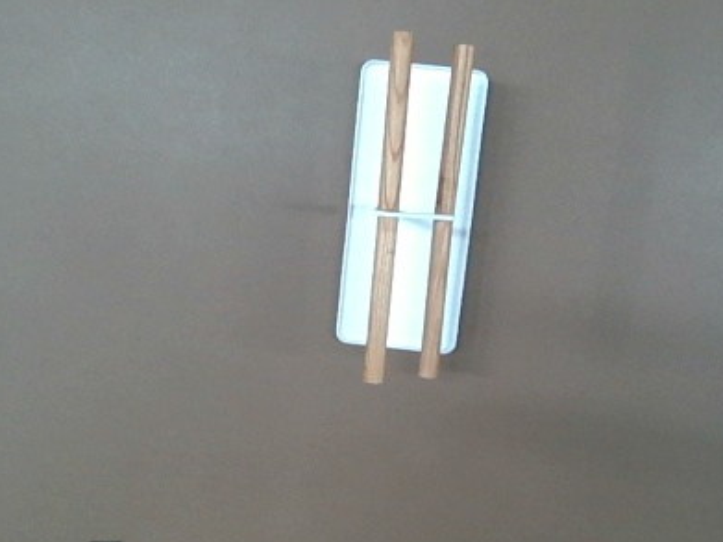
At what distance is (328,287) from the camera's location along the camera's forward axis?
63.5 centimetres

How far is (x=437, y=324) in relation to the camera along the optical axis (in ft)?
1.761

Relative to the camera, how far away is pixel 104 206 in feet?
2.103

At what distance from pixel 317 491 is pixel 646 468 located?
0.301 meters

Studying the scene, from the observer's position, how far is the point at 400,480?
0.647m

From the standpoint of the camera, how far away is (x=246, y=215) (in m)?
0.634

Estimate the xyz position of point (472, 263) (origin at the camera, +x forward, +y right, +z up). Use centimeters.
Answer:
(62.5, 9.7, 0.6)

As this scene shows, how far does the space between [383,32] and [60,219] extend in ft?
1.068

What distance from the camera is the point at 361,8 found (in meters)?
0.610

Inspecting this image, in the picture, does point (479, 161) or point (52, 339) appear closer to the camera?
point (479, 161)

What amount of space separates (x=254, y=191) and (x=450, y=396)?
250 mm

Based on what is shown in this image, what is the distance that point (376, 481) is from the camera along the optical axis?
2.130ft

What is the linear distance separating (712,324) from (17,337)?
62.3 cm

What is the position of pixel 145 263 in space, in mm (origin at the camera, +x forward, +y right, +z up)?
(644, -192, 6)

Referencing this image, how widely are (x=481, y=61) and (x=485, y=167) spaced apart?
8.7 centimetres

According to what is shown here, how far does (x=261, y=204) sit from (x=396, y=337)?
0.165 metres

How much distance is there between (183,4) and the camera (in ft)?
2.033

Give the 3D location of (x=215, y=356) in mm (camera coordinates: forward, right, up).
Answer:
(648, -132, -77)

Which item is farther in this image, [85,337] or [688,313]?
[85,337]

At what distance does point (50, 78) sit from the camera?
633 millimetres
